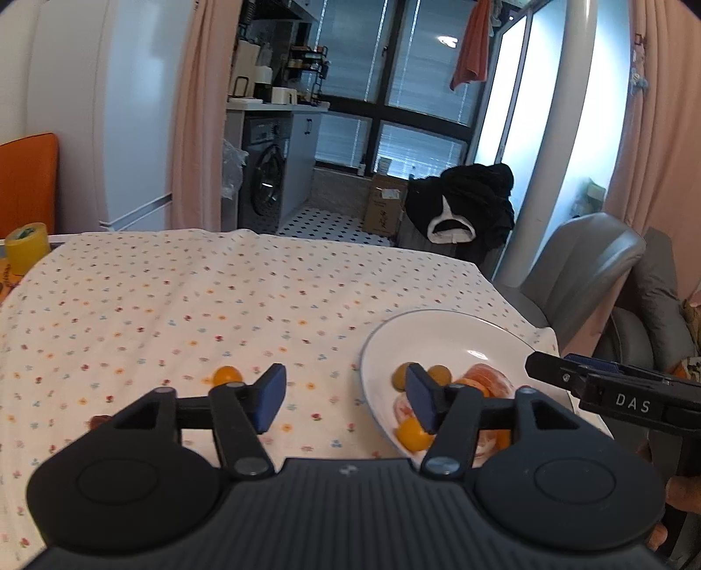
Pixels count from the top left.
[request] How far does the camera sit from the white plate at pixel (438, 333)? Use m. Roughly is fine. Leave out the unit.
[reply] 0.32
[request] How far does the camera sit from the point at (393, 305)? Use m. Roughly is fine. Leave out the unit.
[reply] 0.40
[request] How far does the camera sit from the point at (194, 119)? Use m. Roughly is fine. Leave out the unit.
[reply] 0.94
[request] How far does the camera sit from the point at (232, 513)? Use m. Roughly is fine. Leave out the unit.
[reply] 0.04
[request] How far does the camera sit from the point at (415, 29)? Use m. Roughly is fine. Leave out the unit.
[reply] 1.98
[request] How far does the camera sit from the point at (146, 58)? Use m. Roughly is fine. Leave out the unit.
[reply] 0.63
